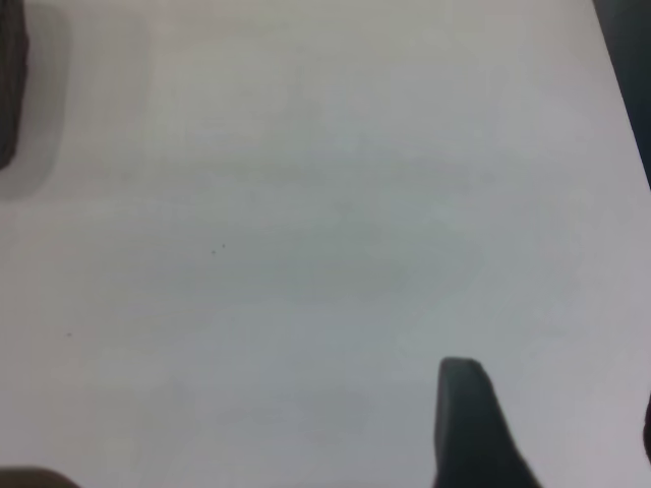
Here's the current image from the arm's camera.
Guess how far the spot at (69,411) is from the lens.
409 millimeters
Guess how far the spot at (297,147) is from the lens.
507 millimeters
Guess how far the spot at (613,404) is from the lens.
427 millimeters
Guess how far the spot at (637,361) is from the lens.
441 millimeters
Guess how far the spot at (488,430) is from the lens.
97 millimeters
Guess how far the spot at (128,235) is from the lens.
466 millimeters
